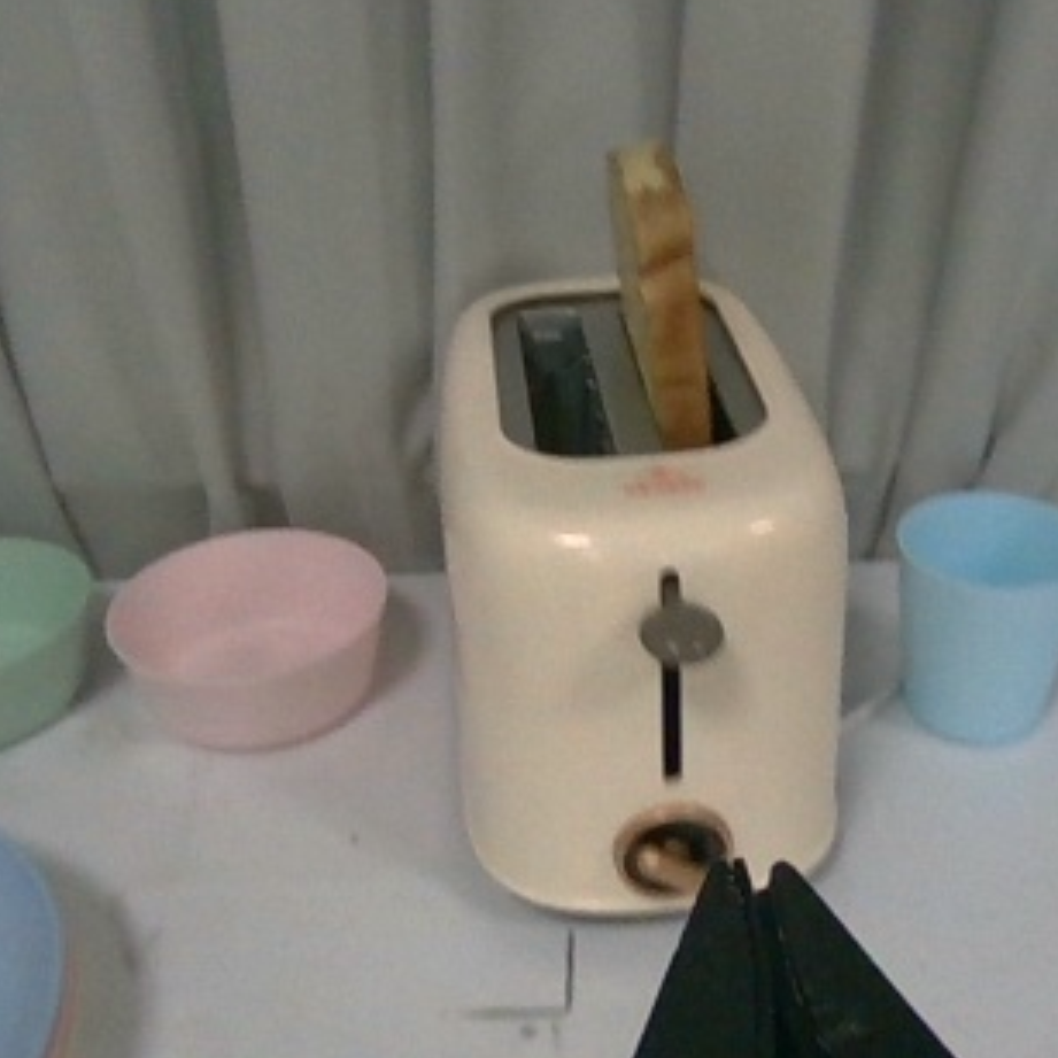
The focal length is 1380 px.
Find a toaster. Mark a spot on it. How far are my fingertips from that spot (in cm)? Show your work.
Where the fingertips would meet: at (691, 890), depth: about 10.0 cm
Toaster: at (646, 591), depth: about 40.2 cm
Ahead = object depth - fingertip depth = 40.2 - 10.0 = 30.2 cm
Right of the fingertips: about 1.0 cm
Down from the fingertips: about -2.0 cm
Total distance = sqrt(ahead^2 + right^2 + down^2) = sqrt(30.2^2 + 1.0^2 + (-2.0)^2) = 30.3 cm
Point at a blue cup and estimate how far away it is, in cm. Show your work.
Pixel: (977, 649)
Edge pixels: (995, 494), (995, 742)
Span in pixels = 742 - 494 = 248 px
Actual span: about 10.2 cm
Distance = focal length * actual span / span in pixels = 1380 * 10.2 / 248 = 56.8 cm
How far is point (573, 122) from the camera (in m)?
0.55
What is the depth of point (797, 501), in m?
0.41
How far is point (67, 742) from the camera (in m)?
0.57
